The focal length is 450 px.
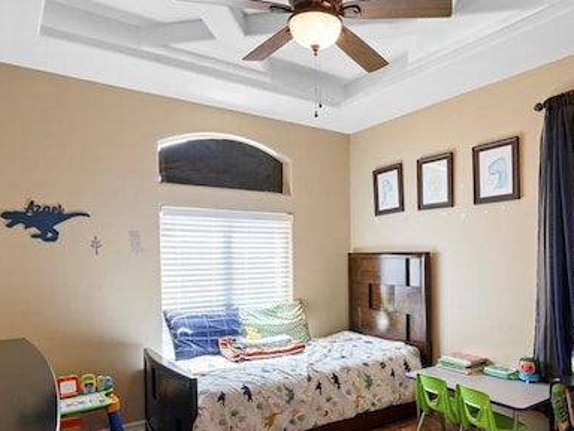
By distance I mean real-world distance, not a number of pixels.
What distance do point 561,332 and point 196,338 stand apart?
2.60 meters

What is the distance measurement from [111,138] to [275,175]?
1.44 m

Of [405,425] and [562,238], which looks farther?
[405,425]

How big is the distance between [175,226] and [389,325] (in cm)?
205

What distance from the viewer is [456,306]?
3439 millimetres

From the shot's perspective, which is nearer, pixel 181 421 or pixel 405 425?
pixel 181 421

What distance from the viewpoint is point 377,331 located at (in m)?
4.10

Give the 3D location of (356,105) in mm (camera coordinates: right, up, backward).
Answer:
(599, 915, -3819)

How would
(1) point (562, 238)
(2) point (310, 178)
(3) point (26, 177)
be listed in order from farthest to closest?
(2) point (310, 178)
(3) point (26, 177)
(1) point (562, 238)

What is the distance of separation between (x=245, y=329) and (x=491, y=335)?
77.2 inches

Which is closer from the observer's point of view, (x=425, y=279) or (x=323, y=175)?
(x=425, y=279)

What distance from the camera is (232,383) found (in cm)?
277

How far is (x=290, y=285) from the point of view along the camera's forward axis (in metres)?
4.22

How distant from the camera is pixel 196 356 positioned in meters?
3.54

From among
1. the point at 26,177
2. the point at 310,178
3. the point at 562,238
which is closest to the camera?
the point at 562,238

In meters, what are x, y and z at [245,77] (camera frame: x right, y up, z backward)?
(-0.28, 1.01, -3.44)

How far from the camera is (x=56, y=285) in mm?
3195

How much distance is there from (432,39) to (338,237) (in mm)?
2121

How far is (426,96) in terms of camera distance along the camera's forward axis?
140 inches

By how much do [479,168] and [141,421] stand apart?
315 centimetres

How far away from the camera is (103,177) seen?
342 cm

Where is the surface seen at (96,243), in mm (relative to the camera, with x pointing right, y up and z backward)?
(-1336, -208, -3356)

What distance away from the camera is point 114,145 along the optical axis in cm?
348
